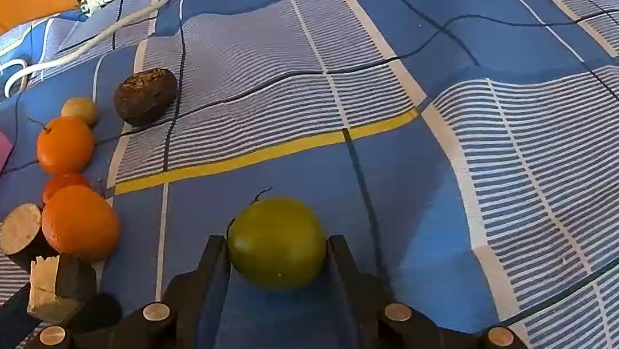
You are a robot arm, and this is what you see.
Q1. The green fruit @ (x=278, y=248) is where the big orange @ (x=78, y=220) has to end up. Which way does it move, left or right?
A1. right

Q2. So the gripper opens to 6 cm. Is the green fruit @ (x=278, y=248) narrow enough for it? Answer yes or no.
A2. yes

